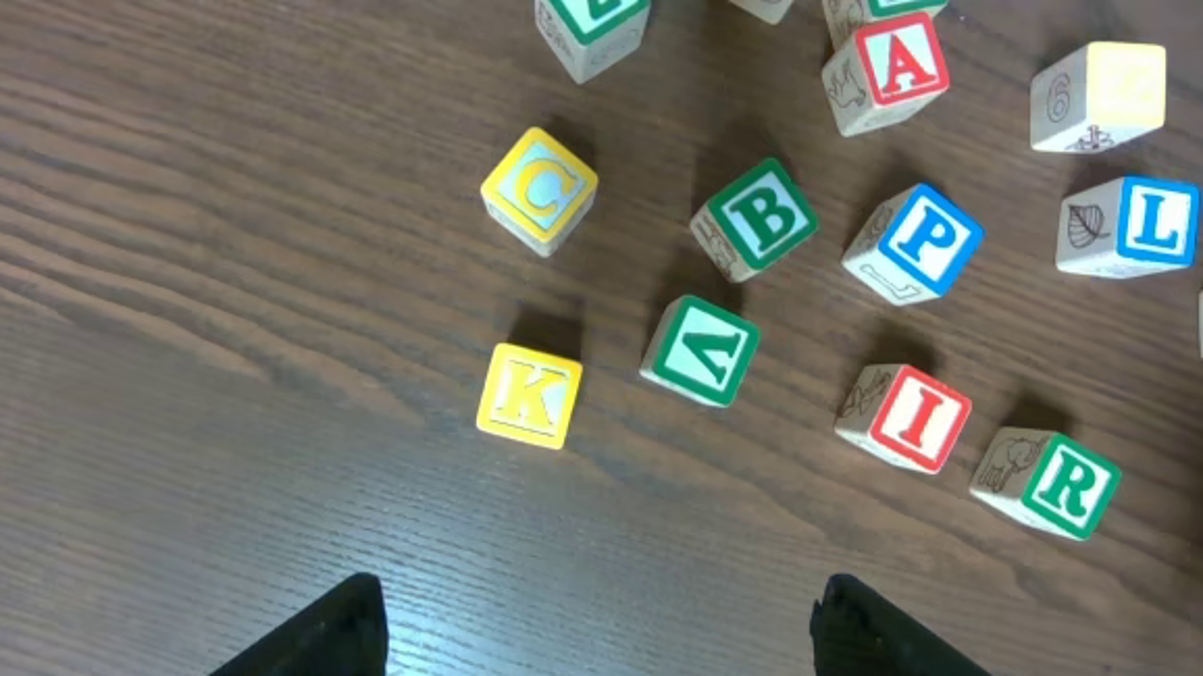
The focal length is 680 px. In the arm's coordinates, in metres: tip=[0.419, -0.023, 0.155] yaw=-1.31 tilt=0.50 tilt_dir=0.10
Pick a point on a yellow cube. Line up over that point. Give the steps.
Yellow cube: at (533, 381)
Going straight down, the gripper lands at: (554, 481)
Error right in the picture ≈ -0.009 m
Error up in the picture ≈ 0.037 m
Picture right, in the arm's axes = (cos(yaw), sin(yaw)) = (cos(-1.31), sin(-1.31)) = (0.258, -0.966)
Picture up, in the arm's axes = (-sin(yaw), cos(yaw)) = (0.966, 0.258)
Move = error right × picture right + error up × picture up = -0.009 × (0.258, -0.966) + 0.037 × (0.966, 0.258) = (0.033, 0.018) m
New position = tip + move = (0.419, -0.023) + (0.033, 0.018) = (0.452, -0.005) m
Length of the move = √(0.033² + 0.018²) = 0.038 m
Lined up already (within 0.02 m)? 0.038 ≥ 0.02, so no
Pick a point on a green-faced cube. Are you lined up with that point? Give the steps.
Green-faced cube: at (704, 342)
Going straight down, the gripper lands at: (554, 481)
Error right in the picture ≈ 0.049 m
Error up in the picture ≈ 0.051 m
Picture right, in the arm's axes = (cos(yaw), sin(yaw)) = (cos(-1.31), sin(-1.31)) = (0.258, -0.966)
Picture up, in the arm's axes = (-sin(yaw), cos(yaw)) = (0.966, 0.258)
Move = error right × picture right + error up × picture up = 0.049 × (0.258, -0.966) + 0.051 × (0.966, 0.258) = (0.062, -0.034) m
New position = tip + move = (0.419, -0.023) + (0.062, -0.034) = (0.481, -0.057) m
Length of the move = √(0.062² + (-0.034)²) = 0.071 m
Lined up (within 0.02 m)? 0.071 ≥ 0.02, so no
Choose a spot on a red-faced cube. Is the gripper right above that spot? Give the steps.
Red-faced cube: at (904, 414)
Going straight down, the gripper lands at: (554, 481)
Error right in the picture ≈ 0.120 m
Error up in the picture ≈ 0.028 m
Picture right, in the arm's axes = (cos(yaw), sin(yaw)) = (cos(-1.31), sin(-1.31)) = (0.258, -0.966)
Picture up, in the arm's axes = (-sin(yaw), cos(yaw)) = (0.966, 0.258)
Move = error right × picture right + error up × picture up = 0.120 × (0.258, -0.966) + 0.028 × (0.966, 0.258) = (0.058, -0.109) m
New position = tip + move = (0.419, -0.023) + (0.058, -0.109) = (0.477, -0.132) m
Length of the move = √(0.058² + (-0.109)²) = 0.123 m
Lined up (within 0.02 m)? 0.123 ≥ 0.02, so no
